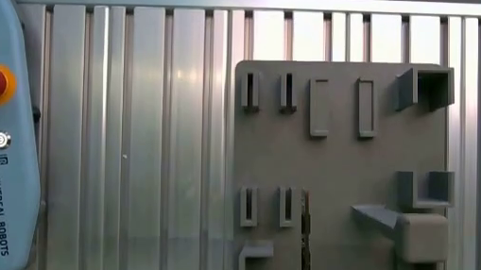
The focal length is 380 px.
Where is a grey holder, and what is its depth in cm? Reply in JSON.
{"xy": [425, 85], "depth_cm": 36.7}
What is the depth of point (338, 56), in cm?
37.3
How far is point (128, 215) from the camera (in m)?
0.36
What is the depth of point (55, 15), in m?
0.36
